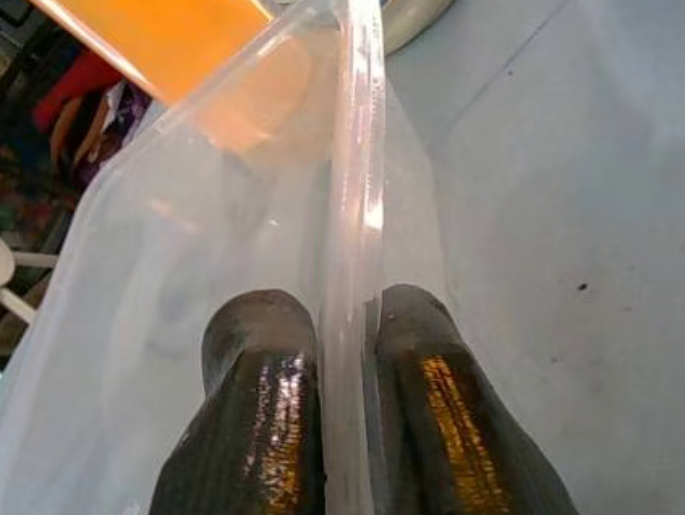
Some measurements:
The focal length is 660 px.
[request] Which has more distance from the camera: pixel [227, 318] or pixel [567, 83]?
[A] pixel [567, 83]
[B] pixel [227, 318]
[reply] A
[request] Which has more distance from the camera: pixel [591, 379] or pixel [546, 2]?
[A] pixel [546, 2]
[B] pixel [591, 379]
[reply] A
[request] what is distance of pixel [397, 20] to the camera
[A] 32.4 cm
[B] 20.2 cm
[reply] B
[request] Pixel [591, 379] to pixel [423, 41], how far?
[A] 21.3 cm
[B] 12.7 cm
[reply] B
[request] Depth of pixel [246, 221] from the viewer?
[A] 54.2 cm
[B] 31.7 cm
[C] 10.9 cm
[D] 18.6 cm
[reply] D
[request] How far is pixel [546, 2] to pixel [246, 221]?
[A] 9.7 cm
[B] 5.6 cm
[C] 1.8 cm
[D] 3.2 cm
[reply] A
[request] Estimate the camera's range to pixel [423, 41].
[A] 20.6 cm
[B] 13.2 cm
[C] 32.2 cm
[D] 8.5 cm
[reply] A
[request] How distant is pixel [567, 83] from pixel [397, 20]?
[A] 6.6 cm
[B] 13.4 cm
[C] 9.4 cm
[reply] A
